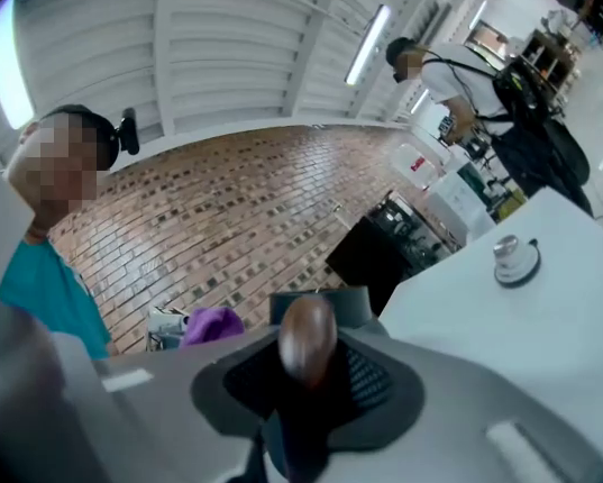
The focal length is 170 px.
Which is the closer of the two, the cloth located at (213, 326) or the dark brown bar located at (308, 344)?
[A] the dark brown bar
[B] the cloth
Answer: [A] the dark brown bar
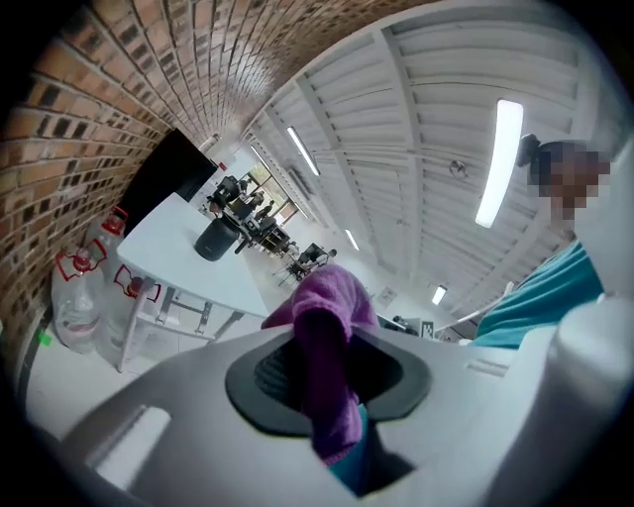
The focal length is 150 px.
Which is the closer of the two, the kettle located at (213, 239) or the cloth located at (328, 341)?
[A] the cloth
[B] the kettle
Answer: [A] the cloth
